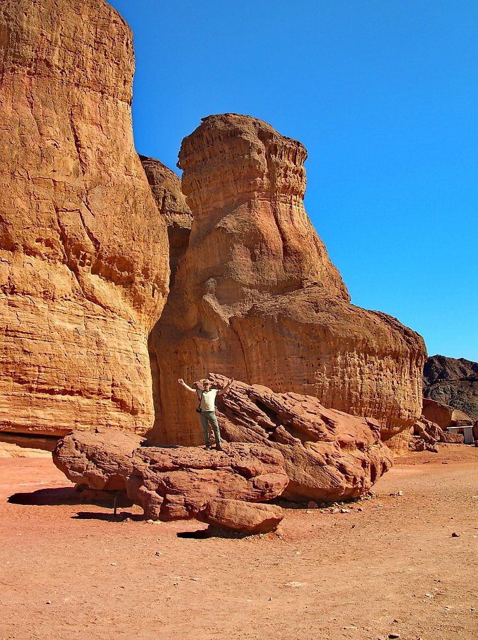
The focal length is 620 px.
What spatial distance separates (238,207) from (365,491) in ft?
46.3

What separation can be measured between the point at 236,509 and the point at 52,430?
4555mm

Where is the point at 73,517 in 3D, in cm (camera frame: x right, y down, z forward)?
(-201, 239, 750)

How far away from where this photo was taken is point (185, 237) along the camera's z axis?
2639 cm

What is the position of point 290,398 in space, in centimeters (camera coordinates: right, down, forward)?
(90, 137, 1085)

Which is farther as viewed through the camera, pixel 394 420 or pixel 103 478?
pixel 394 420

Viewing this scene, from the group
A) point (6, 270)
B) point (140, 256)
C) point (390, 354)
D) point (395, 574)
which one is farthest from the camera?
point (390, 354)

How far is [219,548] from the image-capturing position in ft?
20.9

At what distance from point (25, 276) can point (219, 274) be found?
12.0 metres

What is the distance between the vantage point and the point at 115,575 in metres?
5.11

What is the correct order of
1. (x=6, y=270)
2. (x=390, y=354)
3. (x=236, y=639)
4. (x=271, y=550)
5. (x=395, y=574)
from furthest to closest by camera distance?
(x=390, y=354) → (x=6, y=270) → (x=271, y=550) → (x=395, y=574) → (x=236, y=639)

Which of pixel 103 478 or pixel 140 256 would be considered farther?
pixel 140 256

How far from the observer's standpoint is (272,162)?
74.0 feet

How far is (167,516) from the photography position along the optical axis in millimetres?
7148

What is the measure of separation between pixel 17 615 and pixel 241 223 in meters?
18.9

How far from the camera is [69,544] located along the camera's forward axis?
6.02 m

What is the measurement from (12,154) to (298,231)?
13276 mm

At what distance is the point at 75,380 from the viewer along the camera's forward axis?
10641mm

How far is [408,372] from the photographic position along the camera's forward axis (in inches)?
802

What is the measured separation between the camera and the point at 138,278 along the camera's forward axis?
1229cm

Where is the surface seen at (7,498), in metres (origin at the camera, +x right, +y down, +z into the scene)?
(-2.98, 2.29, 7.94)

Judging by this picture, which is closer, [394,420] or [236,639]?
[236,639]

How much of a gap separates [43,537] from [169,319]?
668 inches
